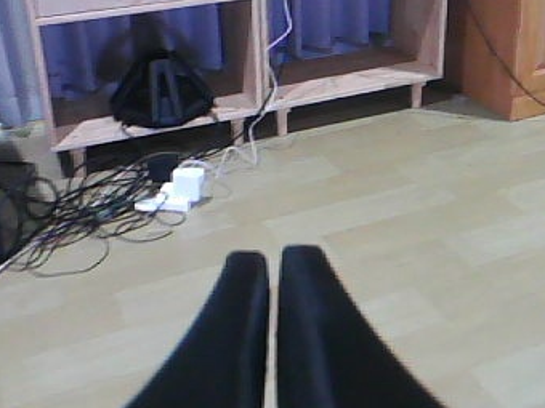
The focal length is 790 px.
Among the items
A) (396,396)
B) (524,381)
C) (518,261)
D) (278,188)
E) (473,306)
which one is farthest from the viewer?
(278,188)

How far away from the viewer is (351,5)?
2.570 meters

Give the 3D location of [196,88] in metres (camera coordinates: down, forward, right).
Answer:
(-0.314, 2.148, -0.209)

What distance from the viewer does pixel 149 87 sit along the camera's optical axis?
2067 mm

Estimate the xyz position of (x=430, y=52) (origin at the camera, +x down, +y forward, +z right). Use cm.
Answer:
(-46.5, 239.8, 48.5)

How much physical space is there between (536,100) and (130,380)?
148.4 centimetres

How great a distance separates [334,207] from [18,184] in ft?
2.739

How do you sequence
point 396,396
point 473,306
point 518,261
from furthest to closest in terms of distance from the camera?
1. point 518,261
2. point 473,306
3. point 396,396

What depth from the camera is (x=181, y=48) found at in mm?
2356

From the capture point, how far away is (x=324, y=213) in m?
1.930

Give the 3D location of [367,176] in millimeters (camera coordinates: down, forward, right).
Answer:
(-71, 2084, 250)

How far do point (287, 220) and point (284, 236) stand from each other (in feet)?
0.240

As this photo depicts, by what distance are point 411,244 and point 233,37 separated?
0.839 m

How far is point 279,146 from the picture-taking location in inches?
88.71

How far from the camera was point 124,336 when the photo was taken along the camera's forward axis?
5.145ft

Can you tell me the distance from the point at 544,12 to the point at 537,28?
0.156 feet

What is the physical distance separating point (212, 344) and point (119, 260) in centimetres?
174.0

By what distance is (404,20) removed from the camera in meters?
2.487

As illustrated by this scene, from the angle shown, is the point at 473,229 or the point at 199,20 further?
the point at 199,20

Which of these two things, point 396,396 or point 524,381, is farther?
point 524,381

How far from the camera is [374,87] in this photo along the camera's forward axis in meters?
2.327

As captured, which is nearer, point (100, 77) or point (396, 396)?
point (396, 396)

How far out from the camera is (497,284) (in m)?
1.668
